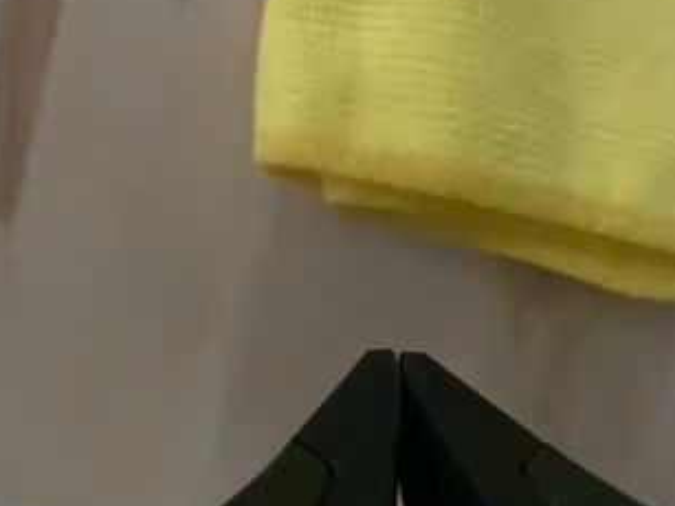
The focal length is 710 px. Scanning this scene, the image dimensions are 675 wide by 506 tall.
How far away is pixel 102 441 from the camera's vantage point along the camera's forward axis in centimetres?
12.6

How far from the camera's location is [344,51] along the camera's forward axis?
10.6 centimetres

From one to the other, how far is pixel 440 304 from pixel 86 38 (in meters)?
0.076

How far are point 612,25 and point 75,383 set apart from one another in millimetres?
109

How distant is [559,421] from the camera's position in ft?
0.437

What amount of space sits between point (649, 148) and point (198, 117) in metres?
0.075

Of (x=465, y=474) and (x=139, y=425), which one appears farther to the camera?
(x=139, y=425)

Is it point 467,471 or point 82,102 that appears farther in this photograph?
point 82,102

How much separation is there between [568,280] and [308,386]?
5.1 cm

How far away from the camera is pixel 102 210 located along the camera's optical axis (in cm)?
12.1

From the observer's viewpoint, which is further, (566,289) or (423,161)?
(566,289)

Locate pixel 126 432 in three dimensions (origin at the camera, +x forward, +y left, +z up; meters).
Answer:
(0.126, 0.037, -0.032)

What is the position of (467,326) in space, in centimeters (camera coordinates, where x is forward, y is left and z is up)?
(12.9, -2.4, -1.3)

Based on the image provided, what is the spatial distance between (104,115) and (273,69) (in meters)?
0.032

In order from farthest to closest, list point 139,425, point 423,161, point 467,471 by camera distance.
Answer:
point 139,425 > point 423,161 > point 467,471

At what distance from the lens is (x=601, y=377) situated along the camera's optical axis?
0.436 ft

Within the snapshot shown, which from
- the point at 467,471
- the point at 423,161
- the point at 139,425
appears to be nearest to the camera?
the point at 467,471

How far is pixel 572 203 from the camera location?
4.41 inches

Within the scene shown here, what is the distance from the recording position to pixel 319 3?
0.351 feet

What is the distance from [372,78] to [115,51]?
0.147ft

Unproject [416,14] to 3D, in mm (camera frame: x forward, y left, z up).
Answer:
(104, -12, 35)

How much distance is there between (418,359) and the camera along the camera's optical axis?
0.100m

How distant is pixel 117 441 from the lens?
0.414 ft
